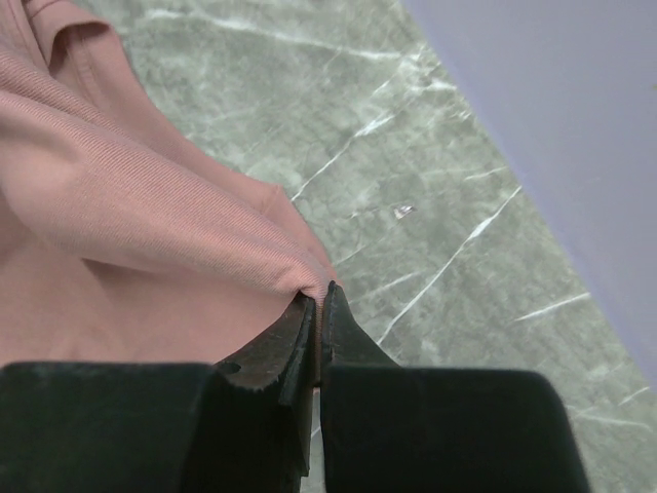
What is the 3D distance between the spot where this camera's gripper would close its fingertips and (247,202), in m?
0.097

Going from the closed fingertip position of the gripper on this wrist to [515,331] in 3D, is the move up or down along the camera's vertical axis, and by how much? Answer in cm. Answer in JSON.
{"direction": "down", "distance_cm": 4.0}

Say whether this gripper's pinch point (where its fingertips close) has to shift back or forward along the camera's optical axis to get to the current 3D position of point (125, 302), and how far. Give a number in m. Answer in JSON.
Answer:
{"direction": "forward", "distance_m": 0.040}

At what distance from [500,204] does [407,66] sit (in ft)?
0.381

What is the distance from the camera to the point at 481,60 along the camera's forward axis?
0.265m

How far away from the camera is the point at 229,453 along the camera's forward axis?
40 millimetres

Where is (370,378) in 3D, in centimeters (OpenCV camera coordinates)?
(0.3, 1.1, 3.3)

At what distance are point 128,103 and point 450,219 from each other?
0.205 m

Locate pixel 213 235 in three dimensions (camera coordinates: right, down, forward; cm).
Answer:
(-4.2, -0.3, 13.8)

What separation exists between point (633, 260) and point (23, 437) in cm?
30.6

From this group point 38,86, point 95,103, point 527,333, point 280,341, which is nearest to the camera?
point 280,341

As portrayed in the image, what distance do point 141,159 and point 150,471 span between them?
5.10 inches

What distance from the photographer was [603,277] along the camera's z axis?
0.912 ft

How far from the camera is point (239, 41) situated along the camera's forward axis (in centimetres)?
24.9

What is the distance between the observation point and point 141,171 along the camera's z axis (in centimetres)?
13.6

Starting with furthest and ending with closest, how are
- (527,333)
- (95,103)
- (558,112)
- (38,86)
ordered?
(527,333)
(558,112)
(95,103)
(38,86)

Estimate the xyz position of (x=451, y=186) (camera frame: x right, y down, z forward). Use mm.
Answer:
(78, -39, 273)

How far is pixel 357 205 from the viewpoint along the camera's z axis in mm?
253

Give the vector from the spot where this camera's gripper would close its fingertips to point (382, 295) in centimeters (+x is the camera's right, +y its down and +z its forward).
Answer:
(3.4, 1.3, 9.9)

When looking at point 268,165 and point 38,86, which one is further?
point 268,165

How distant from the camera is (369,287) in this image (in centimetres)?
24.7

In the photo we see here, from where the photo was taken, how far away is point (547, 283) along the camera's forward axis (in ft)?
0.923

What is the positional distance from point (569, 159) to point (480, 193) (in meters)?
0.057

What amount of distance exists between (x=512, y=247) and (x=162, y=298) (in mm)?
224

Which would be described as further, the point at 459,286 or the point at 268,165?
the point at 459,286

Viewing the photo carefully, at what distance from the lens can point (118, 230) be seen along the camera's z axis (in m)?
0.134

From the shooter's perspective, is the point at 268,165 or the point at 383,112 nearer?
the point at 268,165
